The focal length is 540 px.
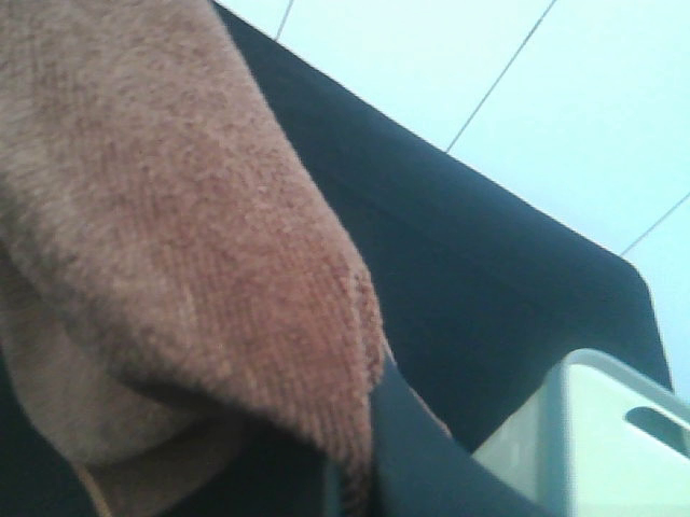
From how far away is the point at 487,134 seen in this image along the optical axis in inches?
28.52

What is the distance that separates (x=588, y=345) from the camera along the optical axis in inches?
24.45

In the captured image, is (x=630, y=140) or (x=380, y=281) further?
(x=630, y=140)

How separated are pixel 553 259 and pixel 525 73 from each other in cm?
23.6

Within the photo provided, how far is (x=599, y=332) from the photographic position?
0.639 meters

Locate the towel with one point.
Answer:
(162, 215)

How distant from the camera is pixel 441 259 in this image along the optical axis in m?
0.633

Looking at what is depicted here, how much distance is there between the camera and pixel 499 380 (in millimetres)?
548

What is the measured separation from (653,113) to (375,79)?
34.5 cm

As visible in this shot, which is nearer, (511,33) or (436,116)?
(511,33)

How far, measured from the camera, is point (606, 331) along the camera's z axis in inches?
25.28

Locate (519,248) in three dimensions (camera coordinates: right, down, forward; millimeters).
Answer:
(222, 11, 692)

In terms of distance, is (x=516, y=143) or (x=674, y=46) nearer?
(x=674, y=46)

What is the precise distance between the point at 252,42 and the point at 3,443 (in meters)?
0.589

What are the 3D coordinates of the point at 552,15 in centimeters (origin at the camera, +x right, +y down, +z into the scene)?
(23.8, -25.8, 62.6)

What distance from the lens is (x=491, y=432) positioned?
496 millimetres

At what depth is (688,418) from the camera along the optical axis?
39.5 cm

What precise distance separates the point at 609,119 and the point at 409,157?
0.247m
